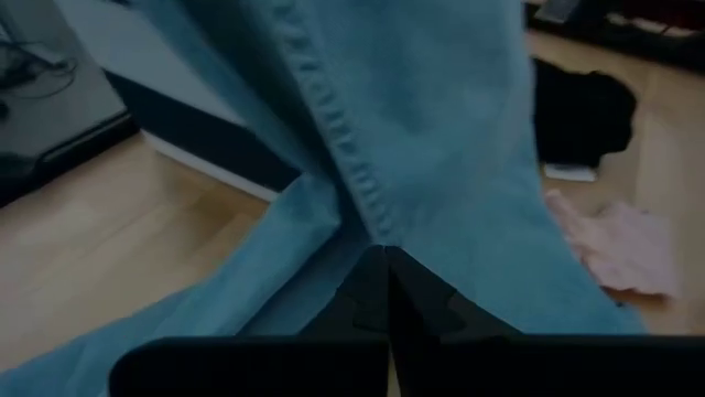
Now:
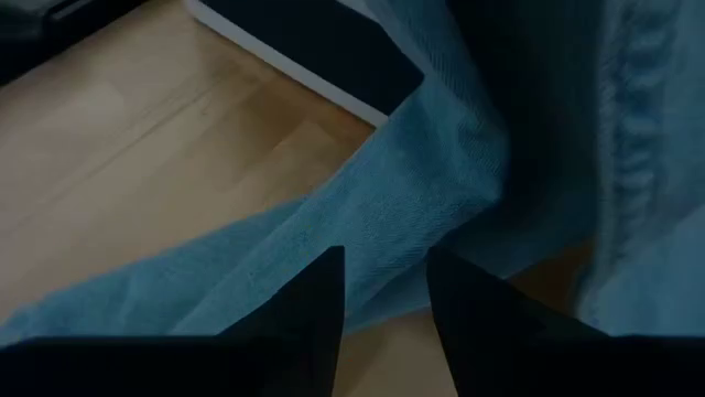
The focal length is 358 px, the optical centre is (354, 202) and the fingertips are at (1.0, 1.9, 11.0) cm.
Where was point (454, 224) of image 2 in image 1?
[314, 245]
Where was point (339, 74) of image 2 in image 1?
[258, 174]
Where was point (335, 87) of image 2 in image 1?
[257, 185]
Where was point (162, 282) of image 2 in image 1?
[110, 345]
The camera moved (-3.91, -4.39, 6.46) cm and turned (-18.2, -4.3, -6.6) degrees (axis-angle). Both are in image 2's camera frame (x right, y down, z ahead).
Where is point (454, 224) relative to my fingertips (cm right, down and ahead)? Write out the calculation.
Same point in image 1: (314, 245)
Lens distortion: small
With the camera's turn undone = (314, 245) rotated by (18.2, 4.3, 6.6) degrees = (343, 127)
Disparity in x = 343 − 454 = -111 px
Pixels from centre = 343 − 354 = -11 px
Depth = (focal length × move right − pixels from centre × move ahead) / disparity = (358 × (-3.91) − (-11) × 6.46) / (-111) = (-1399.78 − (-71.06)) / (-111) = -1328.72 / (-111) = 12.0 cm
Right of the camera = (x − centre x) × depth / focal length = (454 − 354) × 12.0 / 358 = 3.4 cm
Down from the camera = (y − centre y) × depth / focal length = (224 − 202) × 12.0 / 358 = 0.7 cm
From the fingertips = (right, down, depth) − fingertips = (3.4, 0.7, 12.0) − (1.0, 1.9, 11.0) = (2.4, -1.2, 1.0) cm
If I closed now, would that point be between the fingertips? maybe
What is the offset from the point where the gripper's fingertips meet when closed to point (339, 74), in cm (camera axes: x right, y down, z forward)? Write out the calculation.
Same point in image 1: (258, 174)
Lens distortion: small
With the camera's turn undone = (258, 174) rotated by (18.2, 4.3, 6.6) degrees = (291, 44)
Disparity in x = 291 − 339 = -48 px
Pixels from centre = 291 − 354 = -63 px
Depth = (focal length × move right − pixels from centre × move ahead) / disparity = (358 × (-3.91) − (-63) × 6.46) / (-48) = (-1399.78 − (-406.98)) / (-48) = -992.8 / (-48) = 20.7 cm
Right of the camera = (x − centre x) × depth / focal length = (339 − 354) × 20.7 / 358 = -0.9 cm
Down from the camera = (y − centre y) × depth / focal length = (74 − 202) × 20.7 / 358 = -7.4 cm
From the fingertips = (right, down, depth) − fingertips = (-0.9, -7.4, 20.7) − (1.0, 1.9, 11.0) = (-1.9, -9.3, 9.7) cm
If I closed now, would that point be between the fingertips? no
